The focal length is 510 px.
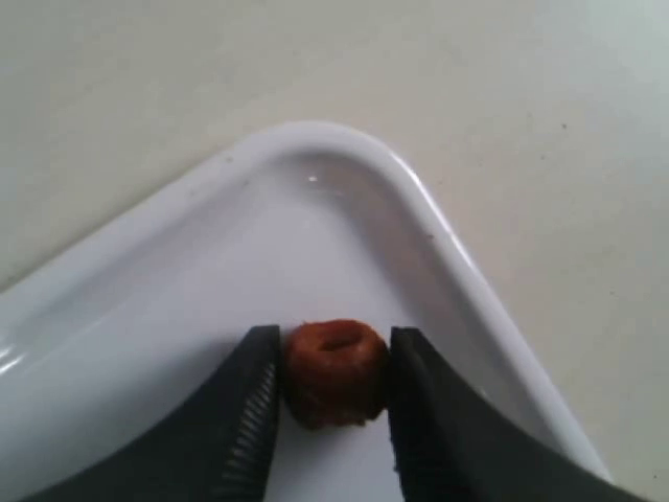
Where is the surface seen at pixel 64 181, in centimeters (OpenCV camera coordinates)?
(-6.1, -1.0, 11.8)

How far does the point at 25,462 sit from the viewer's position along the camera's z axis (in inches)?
4.59

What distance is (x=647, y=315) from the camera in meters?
0.149

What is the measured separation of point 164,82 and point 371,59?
51 mm

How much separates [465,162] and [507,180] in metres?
0.013

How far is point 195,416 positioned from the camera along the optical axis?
0.078 metres

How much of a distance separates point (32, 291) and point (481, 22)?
12.6cm

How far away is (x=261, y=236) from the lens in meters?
0.124

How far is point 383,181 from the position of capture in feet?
0.404

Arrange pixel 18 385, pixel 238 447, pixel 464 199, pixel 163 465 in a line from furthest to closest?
1. pixel 464 199
2. pixel 18 385
3. pixel 238 447
4. pixel 163 465

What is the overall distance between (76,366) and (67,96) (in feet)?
0.200

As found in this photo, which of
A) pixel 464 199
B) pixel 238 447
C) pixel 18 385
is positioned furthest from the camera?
pixel 464 199

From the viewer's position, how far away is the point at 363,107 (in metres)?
0.131

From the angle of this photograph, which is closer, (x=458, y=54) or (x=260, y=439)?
(x=260, y=439)

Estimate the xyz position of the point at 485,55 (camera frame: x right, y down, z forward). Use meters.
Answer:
(0.040, -0.045, 0.137)

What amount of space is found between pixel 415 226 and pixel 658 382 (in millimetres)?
90

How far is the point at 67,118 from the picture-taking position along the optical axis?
0.118 meters

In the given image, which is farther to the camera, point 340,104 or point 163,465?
point 340,104

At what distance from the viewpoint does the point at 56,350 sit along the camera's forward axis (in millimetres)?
116

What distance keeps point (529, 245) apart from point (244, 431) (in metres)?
0.090

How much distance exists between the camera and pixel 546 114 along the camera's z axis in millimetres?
141

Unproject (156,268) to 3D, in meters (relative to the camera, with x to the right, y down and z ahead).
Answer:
(-0.041, 0.009, 0.119)
